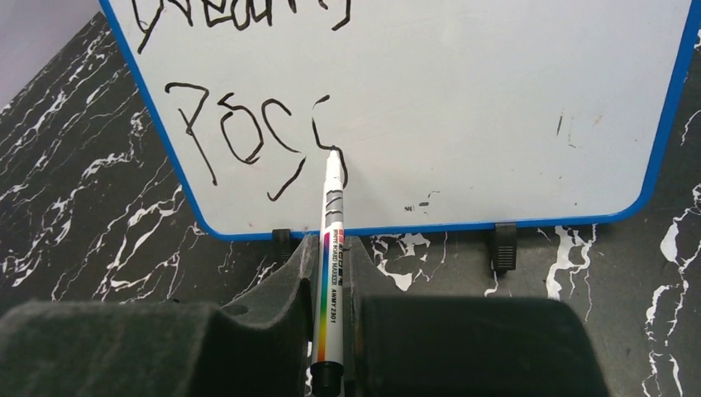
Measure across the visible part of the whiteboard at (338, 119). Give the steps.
Physical size ~ 30.2 cm
Edges: (154, 119), (672, 119)
Size in the image = 672 - 154 = 518 px
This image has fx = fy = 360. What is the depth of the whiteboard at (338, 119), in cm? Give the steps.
Depth = focal length * physical size / size in the image = 360 * 30.2 / 518 = 21.0 cm
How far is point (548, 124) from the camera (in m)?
0.198
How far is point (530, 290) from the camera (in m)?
0.230
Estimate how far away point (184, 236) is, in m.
0.321
